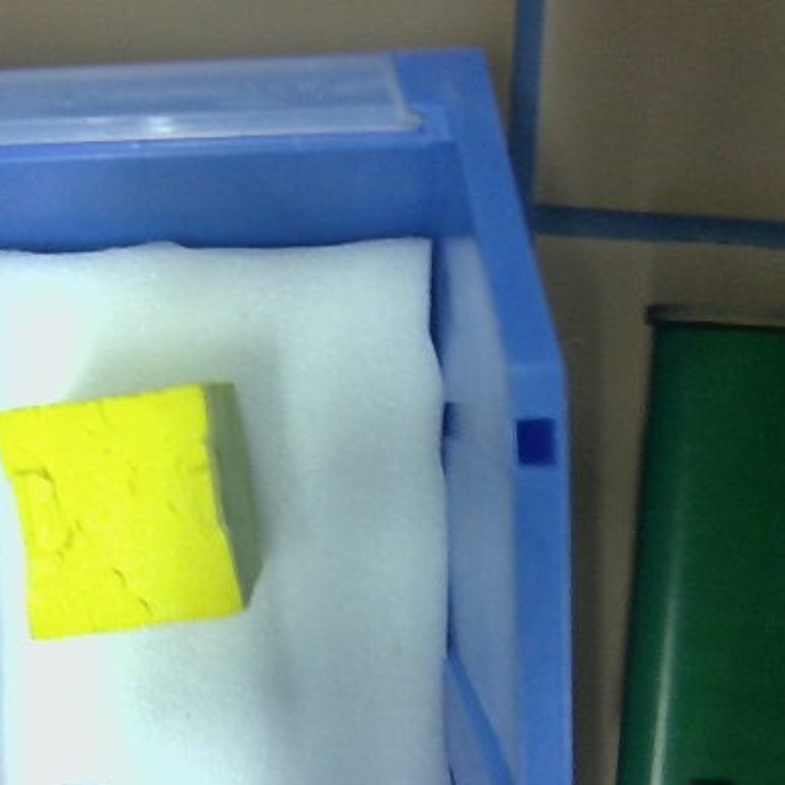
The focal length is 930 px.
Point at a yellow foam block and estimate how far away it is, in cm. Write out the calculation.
Position in the image: (132, 485)
Opposite edges: (113, 398), (144, 624)
Size in pixels = √((144 − 113)² + (624 − 398)²) = 228 px
Actual size ≈ 6.2 cm
Distance = focal length × actual size / size in pixels = 930 × 6.2 / 228 = 25.3 cm
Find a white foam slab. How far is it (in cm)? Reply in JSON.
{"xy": [261, 743], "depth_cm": 31.4}
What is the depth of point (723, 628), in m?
0.272
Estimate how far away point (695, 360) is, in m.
0.265
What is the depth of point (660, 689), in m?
0.275
